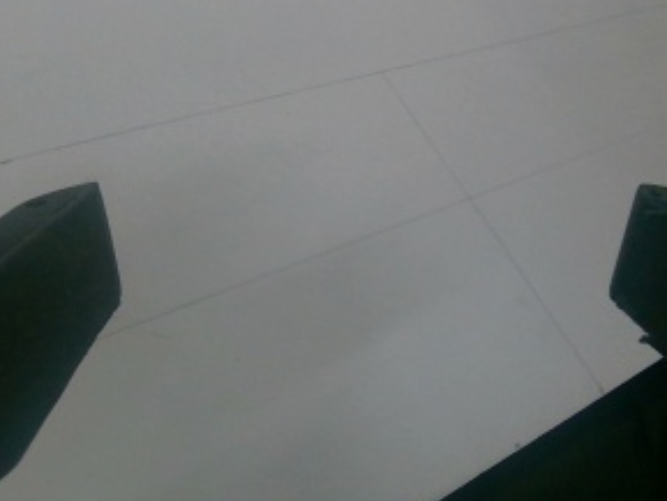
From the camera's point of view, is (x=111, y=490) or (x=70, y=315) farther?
(x=111, y=490)

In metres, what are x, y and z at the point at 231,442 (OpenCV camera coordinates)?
(-0.037, 0.069, 0.180)

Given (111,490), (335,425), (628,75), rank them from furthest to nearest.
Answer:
(628,75), (335,425), (111,490)

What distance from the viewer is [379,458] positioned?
0.615 ft

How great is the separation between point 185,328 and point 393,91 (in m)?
0.174

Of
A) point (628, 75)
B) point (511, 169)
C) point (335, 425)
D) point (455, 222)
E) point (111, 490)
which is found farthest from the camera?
point (628, 75)

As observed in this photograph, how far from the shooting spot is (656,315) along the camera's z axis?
7.9 centimetres

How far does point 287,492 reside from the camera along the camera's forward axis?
6.93 inches

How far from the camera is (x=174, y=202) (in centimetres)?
22.2

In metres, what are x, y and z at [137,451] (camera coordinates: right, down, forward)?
(-0.068, 0.070, 0.173)

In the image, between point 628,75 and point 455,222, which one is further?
point 628,75

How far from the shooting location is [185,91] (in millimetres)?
253

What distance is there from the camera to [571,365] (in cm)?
22.1

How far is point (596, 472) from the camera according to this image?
0.655ft

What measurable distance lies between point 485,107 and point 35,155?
234 mm

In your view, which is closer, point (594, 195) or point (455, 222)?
point (455, 222)

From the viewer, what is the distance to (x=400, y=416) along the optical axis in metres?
0.196

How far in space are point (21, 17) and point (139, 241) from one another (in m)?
0.148

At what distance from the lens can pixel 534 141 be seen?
283 millimetres

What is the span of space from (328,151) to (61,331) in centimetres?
19.4

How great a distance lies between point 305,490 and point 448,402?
0.066 metres

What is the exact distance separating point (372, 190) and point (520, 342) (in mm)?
98

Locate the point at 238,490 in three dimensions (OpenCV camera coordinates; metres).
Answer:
(-0.033, 0.083, 0.173)
